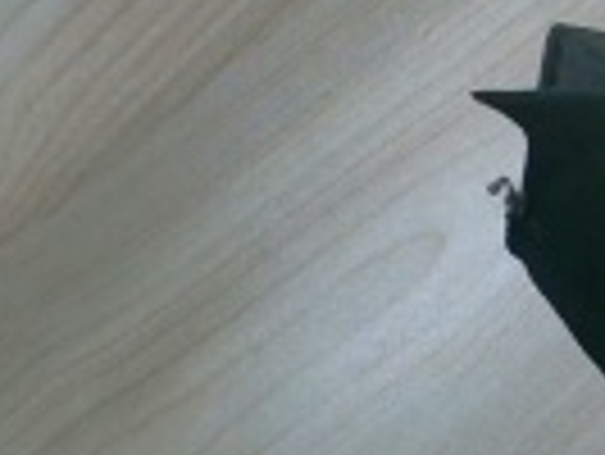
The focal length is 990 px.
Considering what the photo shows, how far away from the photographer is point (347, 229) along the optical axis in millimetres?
185

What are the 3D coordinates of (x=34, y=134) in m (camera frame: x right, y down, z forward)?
(-0.048, -0.017, 0.172)

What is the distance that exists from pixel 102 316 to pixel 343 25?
0.228 ft

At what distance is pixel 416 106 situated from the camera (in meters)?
0.188

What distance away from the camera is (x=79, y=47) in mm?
174

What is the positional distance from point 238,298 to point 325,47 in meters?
0.049

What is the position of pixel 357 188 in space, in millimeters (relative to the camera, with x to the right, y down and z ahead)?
(9, -7, 185)

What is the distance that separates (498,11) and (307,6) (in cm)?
3.7

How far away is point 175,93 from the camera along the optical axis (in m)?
0.178

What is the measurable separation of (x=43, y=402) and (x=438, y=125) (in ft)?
0.288

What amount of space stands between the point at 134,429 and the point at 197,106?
58mm

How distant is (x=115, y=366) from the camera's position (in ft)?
0.574

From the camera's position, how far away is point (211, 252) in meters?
0.179

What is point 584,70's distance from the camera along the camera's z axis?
0.349 ft

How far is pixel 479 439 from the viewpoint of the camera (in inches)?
7.45

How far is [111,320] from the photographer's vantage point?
17.5cm

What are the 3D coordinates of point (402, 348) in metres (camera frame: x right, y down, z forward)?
(0.017, 0.021, 0.186)

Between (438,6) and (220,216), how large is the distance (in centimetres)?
5.7
